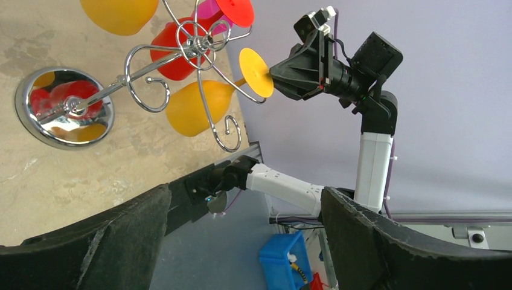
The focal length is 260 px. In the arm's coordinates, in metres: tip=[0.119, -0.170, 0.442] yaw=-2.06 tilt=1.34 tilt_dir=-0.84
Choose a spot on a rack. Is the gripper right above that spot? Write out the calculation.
Rack: at (64, 126)
Where the gripper would land: (1, 212)
Error right in the image ≈ 0.040 m
Error up in the image ≈ 0.141 m
Image right, in the arm's axes = (cos(yaw), sin(yaw)) = (cos(-2.06), sin(-2.06)) = (-0.470, -0.883)
Image up, in the arm's axes = (-sin(yaw), cos(yaw)) = (0.883, -0.470)
Move = error right · image right + error up · image up = 0.040 · (-0.470, -0.883) + 0.141 · (0.883, -0.470) = (0.106, -0.102) m
Target = tip + move = (0.119, -0.170) + (0.106, -0.102) = (0.225, -0.272) m
Distance to move = √(0.106² + (-0.102)²) = 0.147 m
Lined up (within 0.02 m)? 0.147 ≥ 0.02, so no
